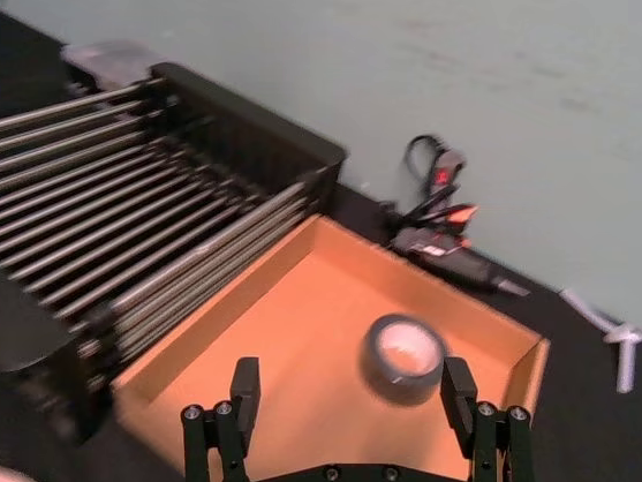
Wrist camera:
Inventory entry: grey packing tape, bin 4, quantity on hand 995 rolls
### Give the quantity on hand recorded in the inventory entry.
The quantity on hand is 995 rolls.

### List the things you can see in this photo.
There is a roll of tape, an open orange-brown box, a rack of metal rollers with black end pieces, a dark tool with a cord, a white object at the right, and a black two-fingered gripper.

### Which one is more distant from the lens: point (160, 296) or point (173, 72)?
point (173, 72)

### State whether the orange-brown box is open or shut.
The box is open at the top.

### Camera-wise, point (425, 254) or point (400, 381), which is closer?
point (400, 381)

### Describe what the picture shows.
A black gripper reaches over a shallow orange-brown box with a roll of tape in it, beside a set of metal rollers on a dark surface against a pale wall.

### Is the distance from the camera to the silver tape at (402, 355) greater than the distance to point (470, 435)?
yes

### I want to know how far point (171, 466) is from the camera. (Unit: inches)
9.8

